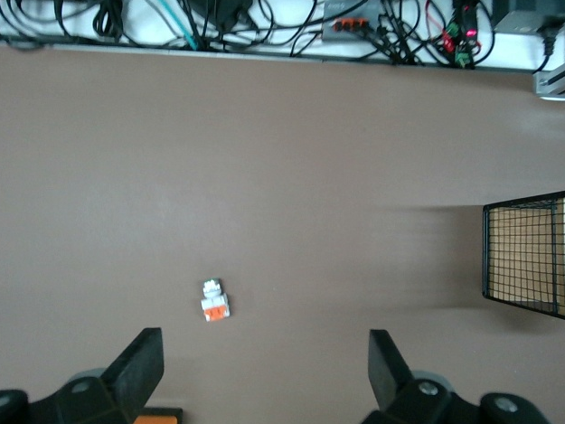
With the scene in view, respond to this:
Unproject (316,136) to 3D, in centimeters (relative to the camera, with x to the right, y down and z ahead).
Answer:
(5.9, -13.0, 60.3)

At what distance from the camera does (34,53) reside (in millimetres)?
611

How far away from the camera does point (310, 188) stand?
0.596 metres

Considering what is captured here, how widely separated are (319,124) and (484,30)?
0.352 m

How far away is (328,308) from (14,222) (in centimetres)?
54.4

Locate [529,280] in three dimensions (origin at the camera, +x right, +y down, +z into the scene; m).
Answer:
(0.348, 0.097, 0.484)

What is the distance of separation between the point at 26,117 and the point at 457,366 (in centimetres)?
84.1

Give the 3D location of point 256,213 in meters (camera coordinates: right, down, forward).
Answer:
(-0.044, 0.003, 0.592)

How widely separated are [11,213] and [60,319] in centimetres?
19.6

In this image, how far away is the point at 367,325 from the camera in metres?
0.576

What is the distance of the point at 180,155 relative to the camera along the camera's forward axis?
1.967 feet

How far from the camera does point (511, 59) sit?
625 millimetres

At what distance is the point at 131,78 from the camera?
2.000 ft

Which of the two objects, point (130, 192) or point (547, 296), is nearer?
point (547, 296)

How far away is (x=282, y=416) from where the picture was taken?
22.22 inches

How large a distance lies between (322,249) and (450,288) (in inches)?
8.91

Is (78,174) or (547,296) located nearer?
(547,296)

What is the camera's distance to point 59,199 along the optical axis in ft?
1.942

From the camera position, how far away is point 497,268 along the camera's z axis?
1.827 feet

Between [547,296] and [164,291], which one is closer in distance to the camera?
[547,296]

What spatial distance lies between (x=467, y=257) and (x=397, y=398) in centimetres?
56.1
